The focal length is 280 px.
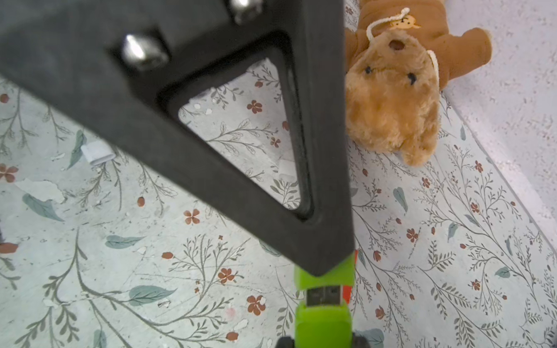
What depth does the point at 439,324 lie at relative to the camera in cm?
28.4

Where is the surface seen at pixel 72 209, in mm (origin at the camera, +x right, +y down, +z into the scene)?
(-159, 28, 246)

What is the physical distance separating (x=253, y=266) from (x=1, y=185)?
0.641ft

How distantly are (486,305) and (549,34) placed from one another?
36.8 cm

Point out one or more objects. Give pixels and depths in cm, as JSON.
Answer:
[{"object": "floral-printed worktop", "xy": [134, 279], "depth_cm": 23.6}, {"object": "brown plush teddy bear", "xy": [397, 94], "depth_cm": 27.8}, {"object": "lime-green plastic cover", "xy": [336, 277], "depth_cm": 8.7}]

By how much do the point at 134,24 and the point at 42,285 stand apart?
0.24 metres

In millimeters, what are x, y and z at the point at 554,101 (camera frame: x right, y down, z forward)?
(420, -104, 370)

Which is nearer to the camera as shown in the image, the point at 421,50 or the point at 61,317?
the point at 61,317

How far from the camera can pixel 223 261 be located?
25.7 cm

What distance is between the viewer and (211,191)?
0.226 feet

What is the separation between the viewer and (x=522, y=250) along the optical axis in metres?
0.37

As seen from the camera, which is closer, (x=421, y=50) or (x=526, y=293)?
(x=421, y=50)

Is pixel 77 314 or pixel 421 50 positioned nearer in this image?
pixel 77 314

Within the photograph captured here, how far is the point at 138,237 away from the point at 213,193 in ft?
0.69

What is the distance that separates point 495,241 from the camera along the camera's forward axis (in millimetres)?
359

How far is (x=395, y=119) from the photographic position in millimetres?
280

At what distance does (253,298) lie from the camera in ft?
0.82

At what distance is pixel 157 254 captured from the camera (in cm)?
24.7
